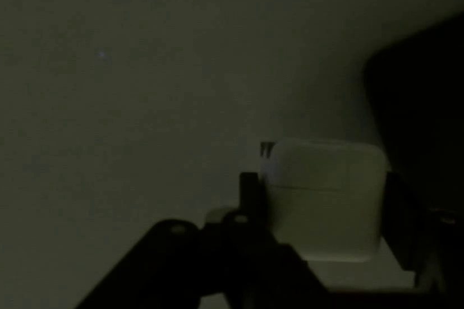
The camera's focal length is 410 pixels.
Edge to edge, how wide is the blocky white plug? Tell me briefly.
42 millimetres or so.

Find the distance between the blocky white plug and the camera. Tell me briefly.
146 millimetres or so.

